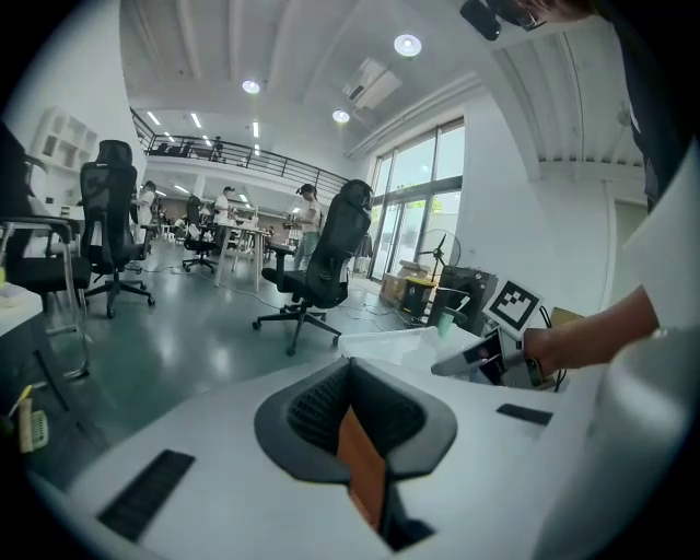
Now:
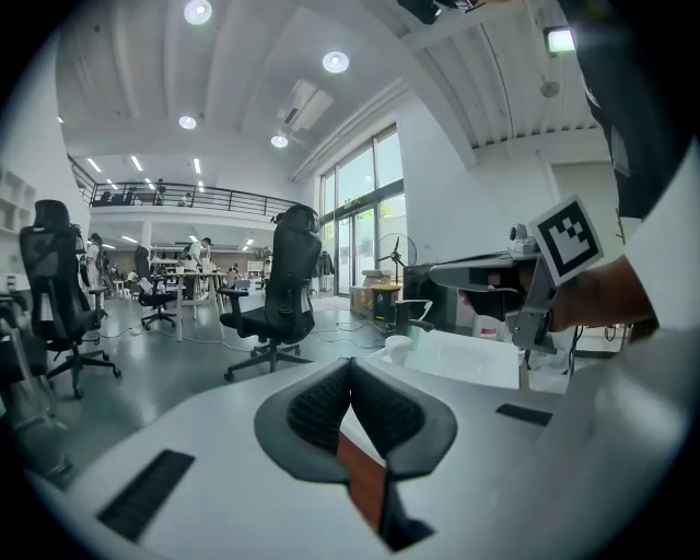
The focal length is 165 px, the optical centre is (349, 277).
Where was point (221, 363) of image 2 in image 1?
[251, 313]
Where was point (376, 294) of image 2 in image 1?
[409, 286]
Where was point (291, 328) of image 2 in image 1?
[326, 294]
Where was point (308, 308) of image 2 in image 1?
[345, 280]
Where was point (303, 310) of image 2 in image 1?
[340, 280]
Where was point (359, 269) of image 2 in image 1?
[397, 258]
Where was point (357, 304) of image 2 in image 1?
[387, 291]
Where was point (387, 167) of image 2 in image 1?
[447, 161]
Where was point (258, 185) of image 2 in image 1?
[313, 157]
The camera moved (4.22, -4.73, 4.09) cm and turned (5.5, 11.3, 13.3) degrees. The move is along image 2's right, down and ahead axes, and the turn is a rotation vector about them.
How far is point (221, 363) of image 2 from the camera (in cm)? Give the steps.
In image 1: (251, 313)
Lens distortion: too large to triangulate
Depth ≈ 111.3 cm
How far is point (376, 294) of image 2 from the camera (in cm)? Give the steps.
In image 1: (409, 286)
Lens distortion: small
With the camera's turn undone = (409, 286) rotated by (-5.5, -11.3, -13.3) degrees = (377, 291)
Disparity in y = 291 - 294 = -3 px, too small to triangulate
Depth ≈ 271.2 cm
